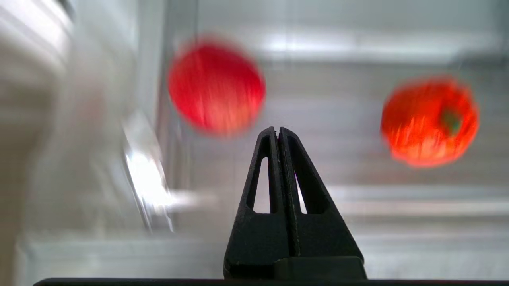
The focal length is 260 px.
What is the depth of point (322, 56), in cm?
27.4
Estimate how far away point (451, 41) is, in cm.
28.4
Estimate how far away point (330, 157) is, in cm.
25.4
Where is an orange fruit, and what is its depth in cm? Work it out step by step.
Location: (429, 121)
Endpoints: (419, 81), (440, 164)
Span in the image = sqrt((440 - 419)^2 + (164 - 81)^2) = 86 px
True span: about 7.7 cm
Distance = focal length * true span / span in the image = 260 * 7.7 / 86 = 23.3 cm
